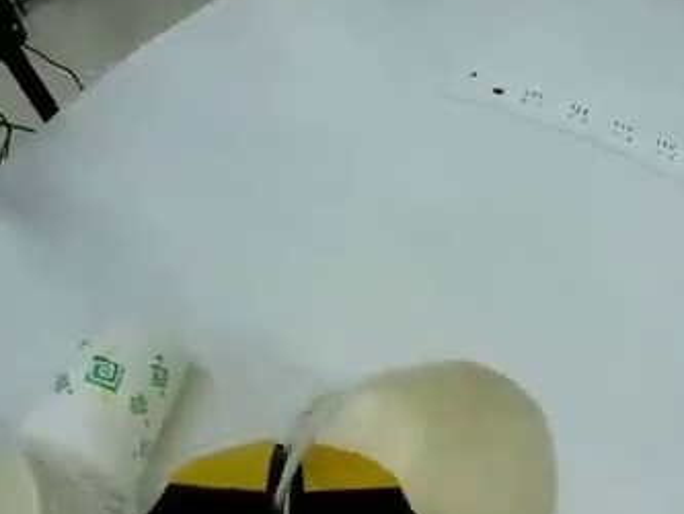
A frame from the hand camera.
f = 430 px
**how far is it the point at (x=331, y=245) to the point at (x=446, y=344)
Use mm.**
Around 97 mm.

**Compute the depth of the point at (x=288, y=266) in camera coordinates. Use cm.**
26.9 cm from the camera.

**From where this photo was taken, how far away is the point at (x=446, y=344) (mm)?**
225 mm or so.

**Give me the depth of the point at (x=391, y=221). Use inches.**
The point at (x=391, y=221) sits about 11.0 in away.

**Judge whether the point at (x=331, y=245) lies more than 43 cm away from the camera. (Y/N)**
N

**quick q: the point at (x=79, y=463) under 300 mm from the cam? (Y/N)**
Y

